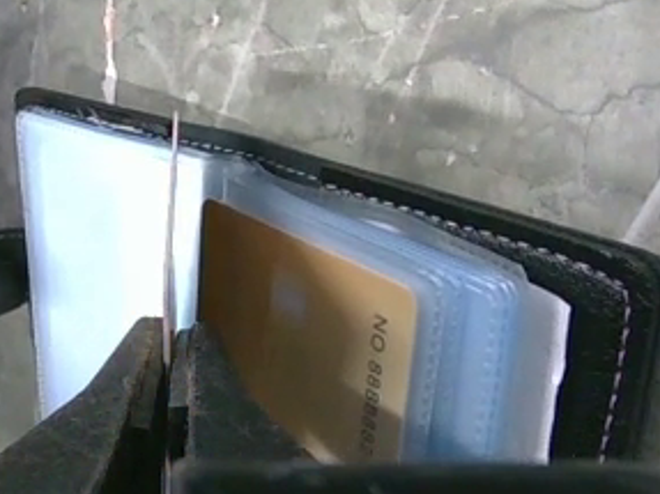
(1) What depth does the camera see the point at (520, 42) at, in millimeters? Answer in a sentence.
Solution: The depth is 125 mm.
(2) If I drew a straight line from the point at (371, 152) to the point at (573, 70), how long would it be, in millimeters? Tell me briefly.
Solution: Somewhere around 38 mm.
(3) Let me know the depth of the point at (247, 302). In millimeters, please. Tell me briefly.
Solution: Roughly 155 mm from the viewpoint.
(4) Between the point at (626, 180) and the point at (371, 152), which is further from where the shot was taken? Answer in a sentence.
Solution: It would be the point at (371, 152).
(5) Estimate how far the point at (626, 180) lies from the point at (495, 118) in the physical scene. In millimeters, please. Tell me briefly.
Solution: Looks like 21 mm.
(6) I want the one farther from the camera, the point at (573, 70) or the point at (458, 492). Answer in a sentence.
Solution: It's the point at (573, 70).
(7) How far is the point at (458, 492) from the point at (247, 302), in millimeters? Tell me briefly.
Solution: Approximately 122 mm.
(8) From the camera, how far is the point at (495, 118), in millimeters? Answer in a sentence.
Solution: The depth is 130 mm.
